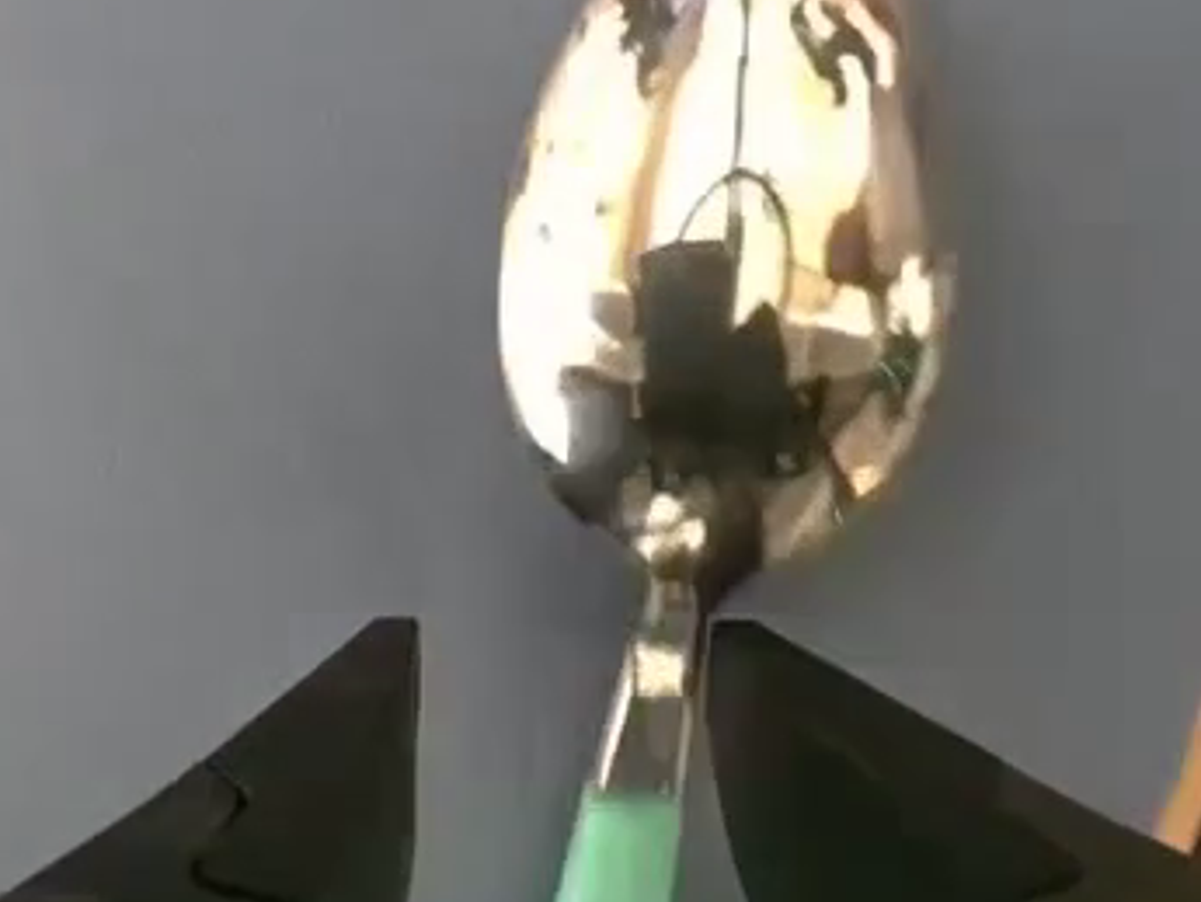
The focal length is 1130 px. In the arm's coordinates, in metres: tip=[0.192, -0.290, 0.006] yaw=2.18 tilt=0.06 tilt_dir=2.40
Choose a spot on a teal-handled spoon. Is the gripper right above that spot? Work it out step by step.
Teal-handled spoon: pixel (715, 249)
Going straight down, the gripper lands at: (551, 601)
Error right in the picture: about 0.011 m
Error up in the picture: about 0.040 m
Picture right, in the arm's axes = (cos(yaw), sin(yaw)) = (cos(2.18), sin(2.18)) = (-0.572, 0.820)
Picture up, in the arm's axes = (-sin(yaw), cos(yaw)) = (-0.820, -0.572)
Move = error right * picture right + error up * picture up = 0.011 * (-0.572, 0.820) + 0.040 * (-0.820, -0.572) = (-0.039, -0.014) m
Goal = tip + move = (0.192, -0.290) + (-0.039, -0.014) = (0.153, -0.304) m
Length of the move = sqrt((-0.039)^2 + (-0.014)^2) = 0.041 m
Lined up (within 0.02 m)? 0.041 >= 0.02, so no
